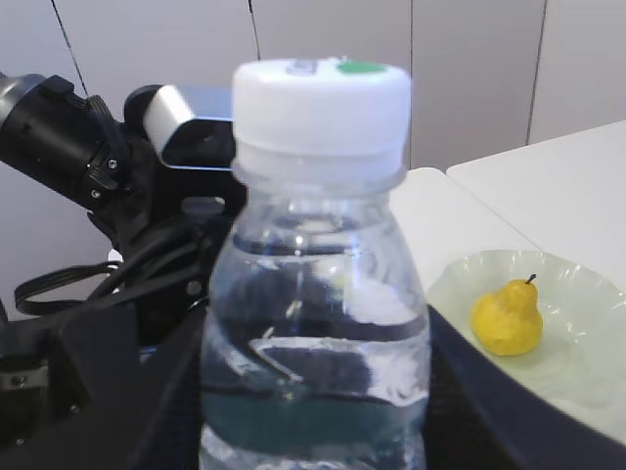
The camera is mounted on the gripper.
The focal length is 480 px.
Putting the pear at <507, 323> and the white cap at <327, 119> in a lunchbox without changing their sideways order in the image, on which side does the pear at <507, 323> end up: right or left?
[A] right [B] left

[A]

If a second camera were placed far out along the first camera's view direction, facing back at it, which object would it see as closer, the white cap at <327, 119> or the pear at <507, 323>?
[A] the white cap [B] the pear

[B]

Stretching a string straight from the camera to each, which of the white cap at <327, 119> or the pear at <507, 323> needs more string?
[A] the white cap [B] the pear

[B]

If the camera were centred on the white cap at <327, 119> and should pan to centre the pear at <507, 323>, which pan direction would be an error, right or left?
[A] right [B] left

[B]

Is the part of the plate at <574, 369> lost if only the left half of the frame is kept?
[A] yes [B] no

[A]

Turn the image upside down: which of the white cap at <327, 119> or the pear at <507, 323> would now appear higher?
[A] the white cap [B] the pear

[B]

